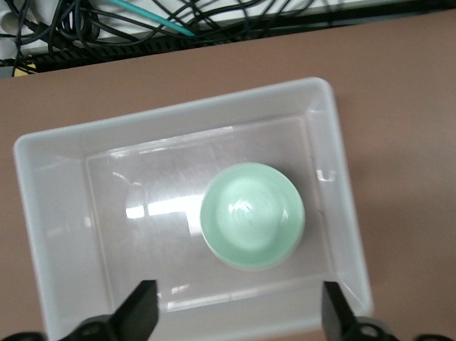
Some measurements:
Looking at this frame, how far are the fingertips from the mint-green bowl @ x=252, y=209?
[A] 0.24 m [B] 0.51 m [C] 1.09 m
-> A
